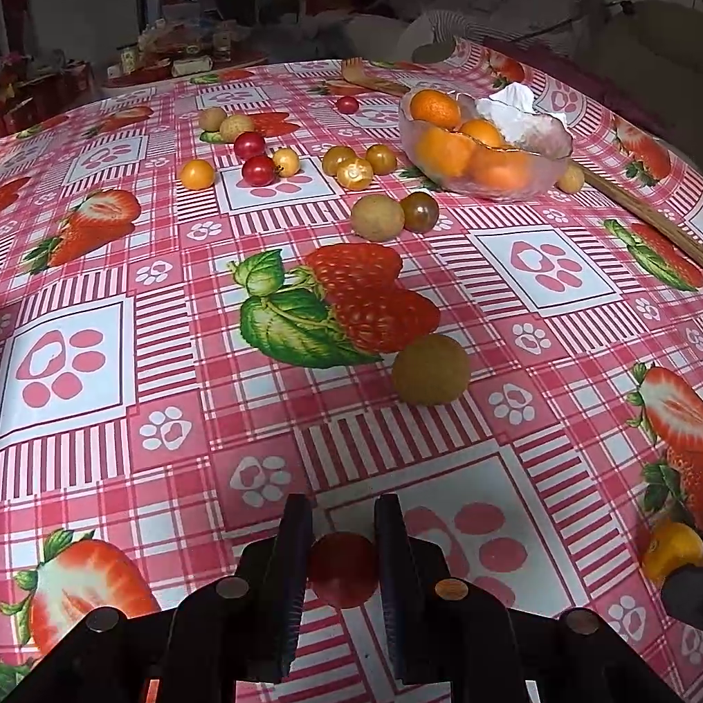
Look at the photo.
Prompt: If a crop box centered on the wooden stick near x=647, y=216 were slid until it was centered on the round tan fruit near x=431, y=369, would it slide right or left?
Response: Left

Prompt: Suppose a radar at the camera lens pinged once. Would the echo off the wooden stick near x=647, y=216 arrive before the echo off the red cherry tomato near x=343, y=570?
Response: No

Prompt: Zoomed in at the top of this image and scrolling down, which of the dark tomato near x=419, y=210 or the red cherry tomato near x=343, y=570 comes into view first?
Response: The dark tomato

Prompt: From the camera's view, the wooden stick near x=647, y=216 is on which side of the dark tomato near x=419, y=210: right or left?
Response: Right

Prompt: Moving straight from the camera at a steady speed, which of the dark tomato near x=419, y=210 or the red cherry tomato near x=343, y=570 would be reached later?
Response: The dark tomato

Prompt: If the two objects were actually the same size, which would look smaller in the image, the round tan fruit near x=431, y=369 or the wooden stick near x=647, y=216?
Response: The wooden stick

